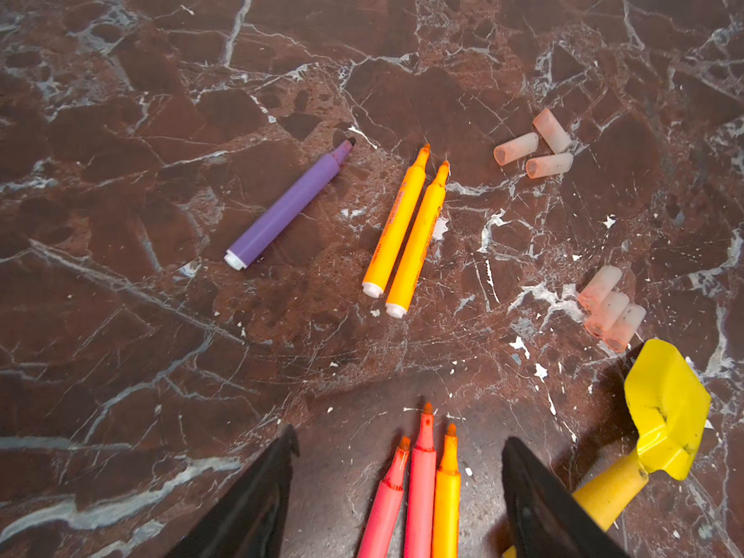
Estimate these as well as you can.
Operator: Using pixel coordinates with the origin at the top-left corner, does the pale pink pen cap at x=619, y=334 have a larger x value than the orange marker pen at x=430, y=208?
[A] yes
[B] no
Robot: A
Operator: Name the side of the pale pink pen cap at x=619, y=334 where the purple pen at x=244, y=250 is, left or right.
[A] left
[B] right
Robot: A
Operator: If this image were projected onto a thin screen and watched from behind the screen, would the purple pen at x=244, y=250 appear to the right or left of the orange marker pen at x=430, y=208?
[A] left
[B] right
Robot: B
